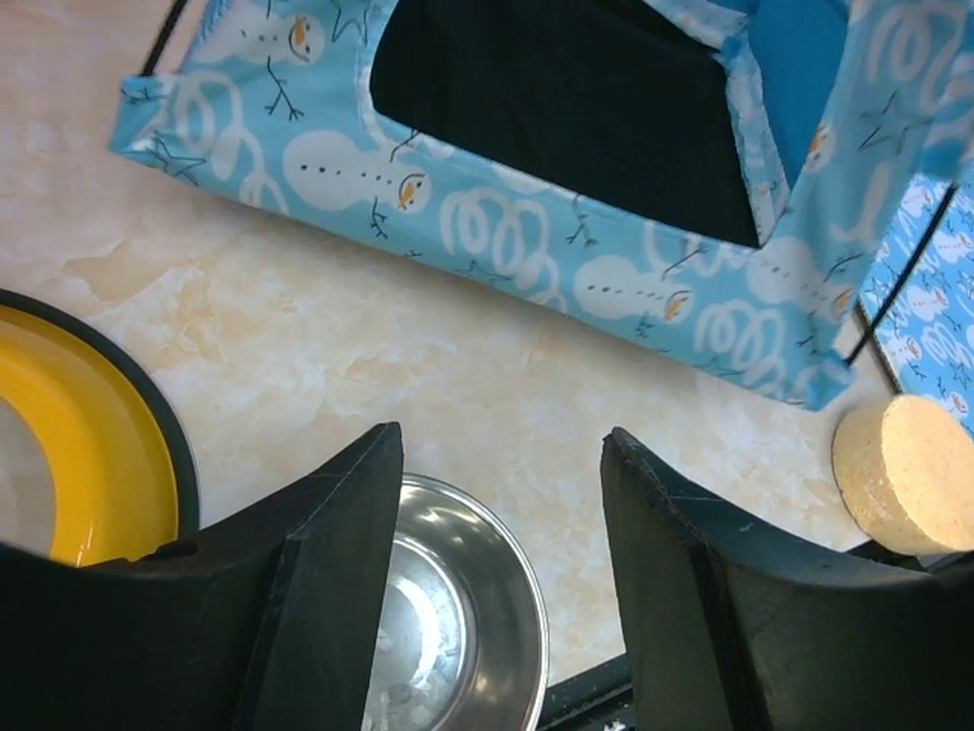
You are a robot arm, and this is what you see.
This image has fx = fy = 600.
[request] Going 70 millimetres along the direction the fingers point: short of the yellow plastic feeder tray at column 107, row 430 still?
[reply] No.
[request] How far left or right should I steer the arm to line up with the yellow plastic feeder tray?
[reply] 152 millimetres to the left.
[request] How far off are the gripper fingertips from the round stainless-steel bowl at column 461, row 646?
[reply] 172 millimetres.
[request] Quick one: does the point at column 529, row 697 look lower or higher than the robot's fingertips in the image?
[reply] Lower.
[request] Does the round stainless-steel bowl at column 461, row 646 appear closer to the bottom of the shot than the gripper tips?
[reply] Yes.
